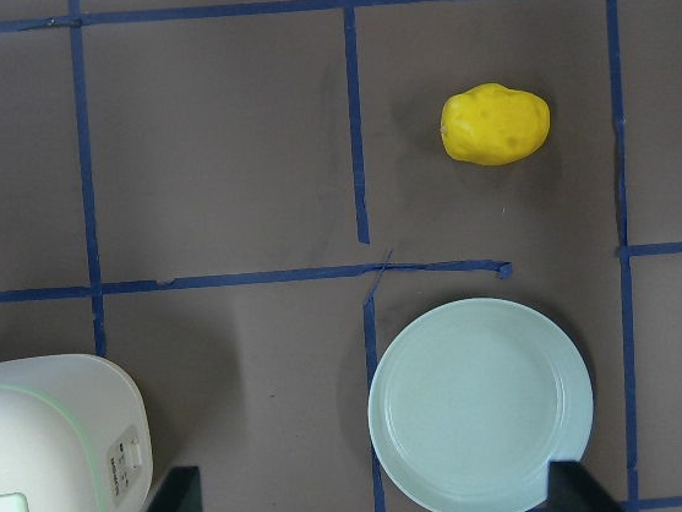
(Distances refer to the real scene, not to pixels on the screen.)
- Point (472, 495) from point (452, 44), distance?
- 41.6 cm.
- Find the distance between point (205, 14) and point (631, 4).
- 39.0 cm.
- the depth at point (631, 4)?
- 52.5 cm.
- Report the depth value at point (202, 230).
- 51.9 cm.
